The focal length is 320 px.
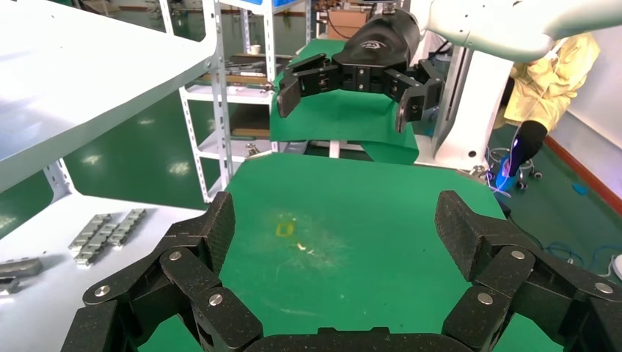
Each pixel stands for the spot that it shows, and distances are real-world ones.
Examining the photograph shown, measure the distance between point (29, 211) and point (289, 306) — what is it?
218.5 centimetres

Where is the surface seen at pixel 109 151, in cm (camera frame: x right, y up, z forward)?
(-158.8, 22.4, 248.9)

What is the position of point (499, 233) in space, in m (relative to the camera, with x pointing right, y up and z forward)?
(0.070, -0.020, 0.118)

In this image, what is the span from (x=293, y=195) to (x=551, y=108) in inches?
83.73

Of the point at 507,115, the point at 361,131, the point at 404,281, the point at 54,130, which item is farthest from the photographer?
the point at 507,115

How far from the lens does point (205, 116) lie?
3003 mm

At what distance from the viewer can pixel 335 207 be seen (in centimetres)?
66.7

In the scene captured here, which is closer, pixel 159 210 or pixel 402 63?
pixel 402 63

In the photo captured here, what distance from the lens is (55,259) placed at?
26.44 inches

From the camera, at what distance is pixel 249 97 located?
5.199ft

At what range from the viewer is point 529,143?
2041 mm

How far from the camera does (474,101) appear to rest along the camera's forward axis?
1.835 metres

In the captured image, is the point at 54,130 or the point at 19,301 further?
the point at 19,301

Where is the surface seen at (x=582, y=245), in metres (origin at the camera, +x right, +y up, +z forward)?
(1.686, -0.409, 1.973)

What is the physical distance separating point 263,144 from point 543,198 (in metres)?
2.100

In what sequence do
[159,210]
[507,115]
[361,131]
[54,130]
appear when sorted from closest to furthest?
[54,130] → [159,210] → [361,131] → [507,115]

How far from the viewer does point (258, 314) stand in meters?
0.453

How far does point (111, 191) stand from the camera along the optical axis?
2087 mm

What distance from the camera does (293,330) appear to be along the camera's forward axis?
43.6 cm

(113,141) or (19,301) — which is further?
(113,141)

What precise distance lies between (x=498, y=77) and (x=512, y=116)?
1.780ft

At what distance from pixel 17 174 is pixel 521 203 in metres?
2.704

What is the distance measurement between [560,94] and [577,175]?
3.430ft
